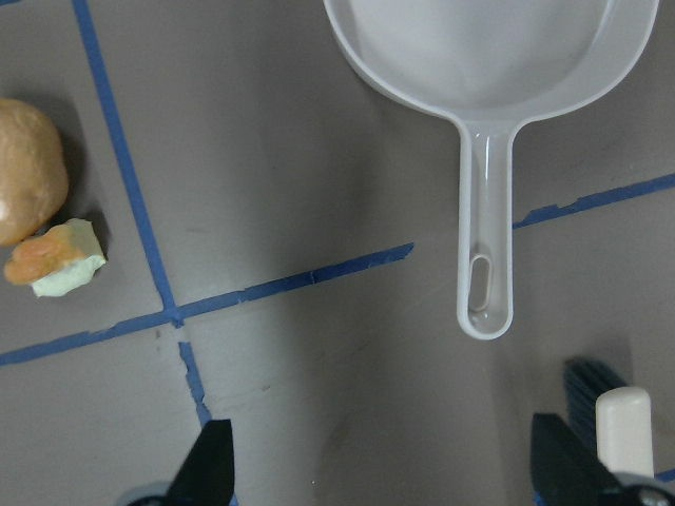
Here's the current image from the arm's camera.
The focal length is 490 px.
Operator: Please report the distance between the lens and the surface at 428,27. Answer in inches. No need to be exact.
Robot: Around 14 in.
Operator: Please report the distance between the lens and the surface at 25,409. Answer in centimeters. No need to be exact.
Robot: Around 37 cm.
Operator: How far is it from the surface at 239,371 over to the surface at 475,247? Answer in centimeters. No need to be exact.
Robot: Around 20 cm.
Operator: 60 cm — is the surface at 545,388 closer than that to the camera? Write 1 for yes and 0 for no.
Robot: 1
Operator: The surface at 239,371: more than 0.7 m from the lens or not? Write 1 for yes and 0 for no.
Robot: 0
